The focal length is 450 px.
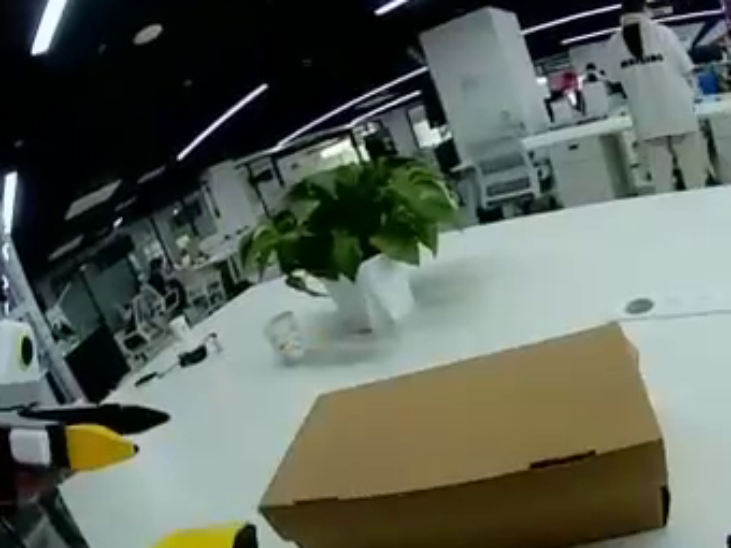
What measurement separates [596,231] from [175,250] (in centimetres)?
643.6

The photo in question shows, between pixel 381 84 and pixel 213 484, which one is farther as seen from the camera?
pixel 381 84

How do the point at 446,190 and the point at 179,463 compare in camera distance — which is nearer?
the point at 179,463

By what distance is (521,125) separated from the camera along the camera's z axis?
5092mm

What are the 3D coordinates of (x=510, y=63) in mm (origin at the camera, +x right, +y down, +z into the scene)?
(1629, -2676, 5028)

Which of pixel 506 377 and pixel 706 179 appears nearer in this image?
pixel 506 377

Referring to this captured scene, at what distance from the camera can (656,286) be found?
530 mm

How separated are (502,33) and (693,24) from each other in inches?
103.59

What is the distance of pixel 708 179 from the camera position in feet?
7.557

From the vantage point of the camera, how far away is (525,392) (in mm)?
303

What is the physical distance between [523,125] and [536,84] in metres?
0.743

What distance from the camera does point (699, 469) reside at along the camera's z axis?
24.6 centimetres

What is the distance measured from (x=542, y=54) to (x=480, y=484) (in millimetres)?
6825

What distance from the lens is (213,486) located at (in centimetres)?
55.3

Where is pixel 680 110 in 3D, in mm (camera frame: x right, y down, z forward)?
(1766, -1049, 2092)

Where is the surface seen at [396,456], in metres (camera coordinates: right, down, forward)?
(0.018, 0.128, 0.303)

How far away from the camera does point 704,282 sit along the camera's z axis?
0.481 meters

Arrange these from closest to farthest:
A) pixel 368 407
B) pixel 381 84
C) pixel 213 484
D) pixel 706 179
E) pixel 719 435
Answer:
1. pixel 719 435
2. pixel 368 407
3. pixel 213 484
4. pixel 706 179
5. pixel 381 84

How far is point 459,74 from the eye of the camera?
17.436 ft

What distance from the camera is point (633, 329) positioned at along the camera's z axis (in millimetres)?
466

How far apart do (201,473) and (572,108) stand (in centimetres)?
577.5

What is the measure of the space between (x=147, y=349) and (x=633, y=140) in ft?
16.223

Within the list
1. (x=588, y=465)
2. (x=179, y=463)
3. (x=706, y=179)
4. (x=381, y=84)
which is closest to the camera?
(x=588, y=465)
